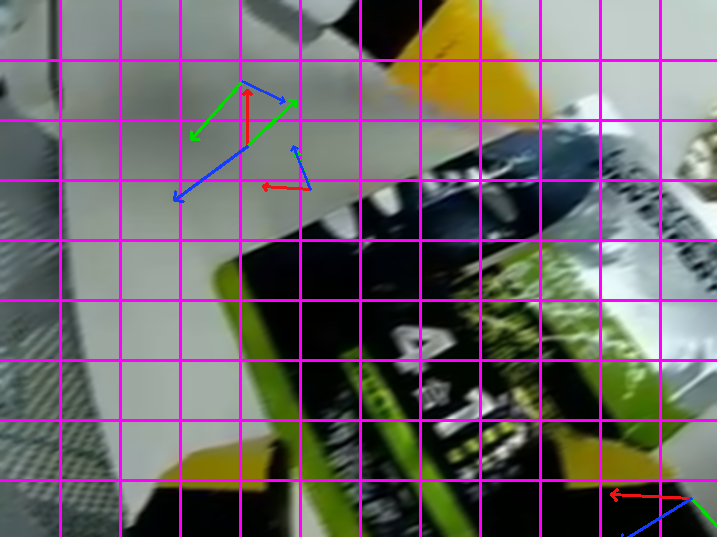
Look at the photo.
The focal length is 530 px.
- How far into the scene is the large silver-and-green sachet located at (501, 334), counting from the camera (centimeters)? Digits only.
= 14.1
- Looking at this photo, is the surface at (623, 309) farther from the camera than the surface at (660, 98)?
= no
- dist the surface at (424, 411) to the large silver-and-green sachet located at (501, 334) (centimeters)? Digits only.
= 3.0
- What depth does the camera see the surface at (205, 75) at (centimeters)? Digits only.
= 23.0
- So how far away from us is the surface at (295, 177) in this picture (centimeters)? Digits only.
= 18.7
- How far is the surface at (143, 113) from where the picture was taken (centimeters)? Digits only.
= 21.9
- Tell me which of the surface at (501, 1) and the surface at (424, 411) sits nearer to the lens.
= surface at (424, 411)
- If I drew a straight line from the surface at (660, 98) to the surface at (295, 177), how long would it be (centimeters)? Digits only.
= 16.1
